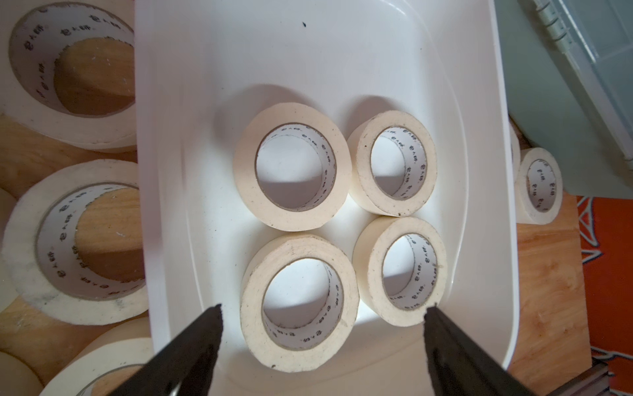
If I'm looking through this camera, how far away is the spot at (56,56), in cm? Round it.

18 cm from the camera.

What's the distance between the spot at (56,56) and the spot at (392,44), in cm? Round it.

The distance is about 34 cm.

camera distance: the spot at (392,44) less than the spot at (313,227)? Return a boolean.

False

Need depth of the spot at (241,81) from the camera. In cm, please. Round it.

Around 23 cm.

